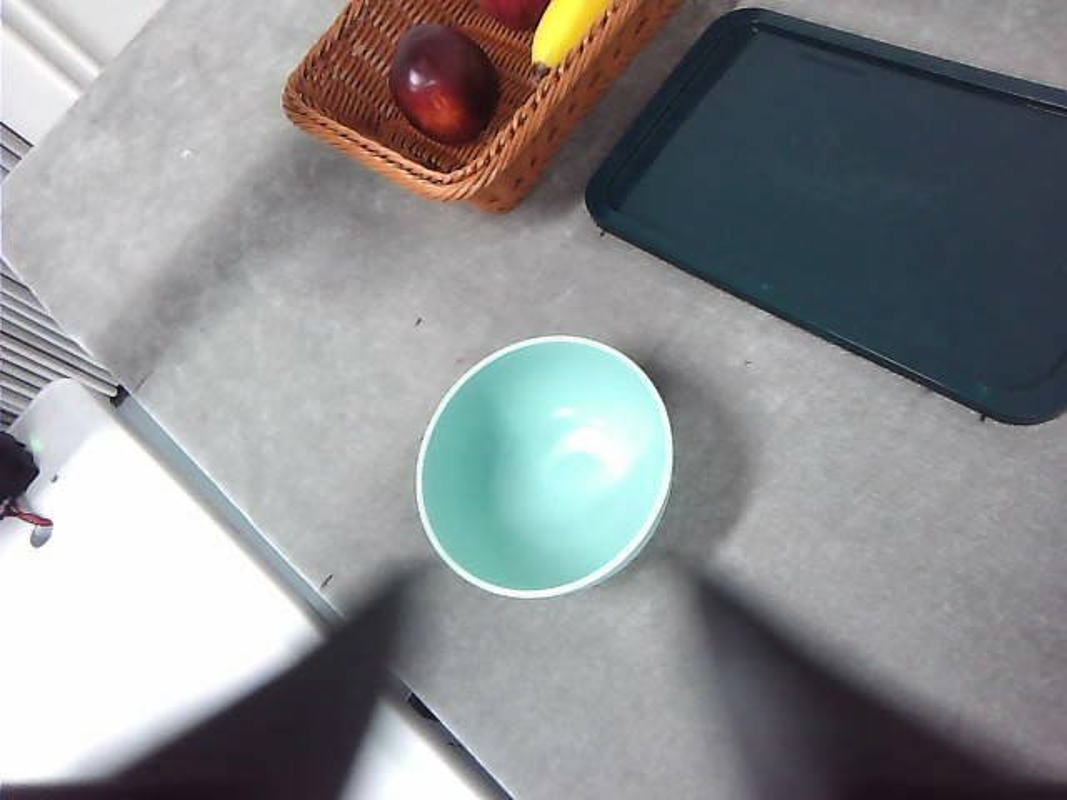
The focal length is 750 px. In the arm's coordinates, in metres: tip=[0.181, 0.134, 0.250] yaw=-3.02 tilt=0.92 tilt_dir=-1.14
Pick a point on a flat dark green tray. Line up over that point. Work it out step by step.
Flat dark green tray: pixel (851, 185)
Where the gripper would land: (752, 711)
Offset right in the picture ≈ 0.081 m
Offset up in the picture ≈ 0.245 m
Picture right, in the arm's axes = (cos(yaw), sin(yaw)) = (cos(-3.02), sin(-3.02)) = (-0.993, -0.121)
Picture up, in the arm's axes = (-sin(yaw), cos(yaw)) = (0.121, -0.993)
Move = offset right * picture right + offset up * picture up = 0.081 * (-0.993, -0.121) + 0.245 * (0.121, -0.993) = (-0.051, -0.253) m
Target = tip + move = (0.181, 0.134) + (-0.051, -0.253) = (0.130, -0.119) m
Length of the move = sqrt((-0.051)^2 + (-0.253)^2) = 0.258 m
Lined up to begin with (within 0.02 m)? 0.258 >= 0.02, so no
